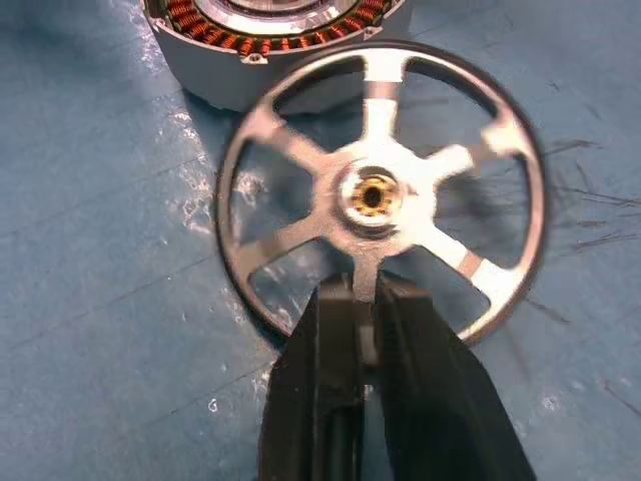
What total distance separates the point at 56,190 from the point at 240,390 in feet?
0.309

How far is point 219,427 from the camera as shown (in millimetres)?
108

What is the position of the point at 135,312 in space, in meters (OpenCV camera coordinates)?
(-0.055, 0.022, 0.120)

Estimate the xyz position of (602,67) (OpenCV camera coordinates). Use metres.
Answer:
(0.110, -0.067, 0.151)

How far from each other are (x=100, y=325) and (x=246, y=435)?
0.055 meters

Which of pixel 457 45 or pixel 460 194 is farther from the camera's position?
pixel 457 45

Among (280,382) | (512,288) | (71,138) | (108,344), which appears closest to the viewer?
(280,382)

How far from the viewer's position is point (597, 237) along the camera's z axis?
125mm

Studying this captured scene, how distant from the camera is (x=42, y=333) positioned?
0.117 m

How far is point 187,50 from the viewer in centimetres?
11.7

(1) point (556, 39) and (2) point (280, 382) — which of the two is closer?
(2) point (280, 382)

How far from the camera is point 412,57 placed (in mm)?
98

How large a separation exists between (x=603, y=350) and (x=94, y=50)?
0.213 metres

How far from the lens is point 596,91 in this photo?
0.146m

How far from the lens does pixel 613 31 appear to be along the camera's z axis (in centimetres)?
15.8

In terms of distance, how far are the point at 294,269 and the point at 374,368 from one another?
0.138 ft

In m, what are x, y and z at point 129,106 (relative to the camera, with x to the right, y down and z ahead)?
(-0.072, -0.052, 0.150)

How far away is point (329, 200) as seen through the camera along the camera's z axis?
0.098 meters

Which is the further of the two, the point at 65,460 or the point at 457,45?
the point at 457,45

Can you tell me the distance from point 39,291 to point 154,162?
0.181ft

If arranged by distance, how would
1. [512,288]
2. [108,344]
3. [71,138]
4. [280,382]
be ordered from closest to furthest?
[280,382]
[512,288]
[108,344]
[71,138]

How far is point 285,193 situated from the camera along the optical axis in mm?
133

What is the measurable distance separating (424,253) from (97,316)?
100mm
